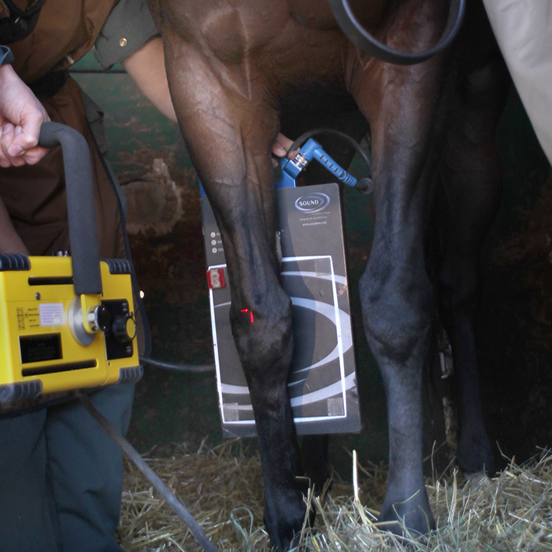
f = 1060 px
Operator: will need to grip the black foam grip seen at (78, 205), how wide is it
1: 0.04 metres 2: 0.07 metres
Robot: 1
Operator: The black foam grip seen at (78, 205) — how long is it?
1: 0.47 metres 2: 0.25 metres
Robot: 2
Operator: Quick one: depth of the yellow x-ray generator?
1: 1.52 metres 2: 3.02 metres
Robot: 1
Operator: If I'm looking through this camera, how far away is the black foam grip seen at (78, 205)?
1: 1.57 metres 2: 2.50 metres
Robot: 1
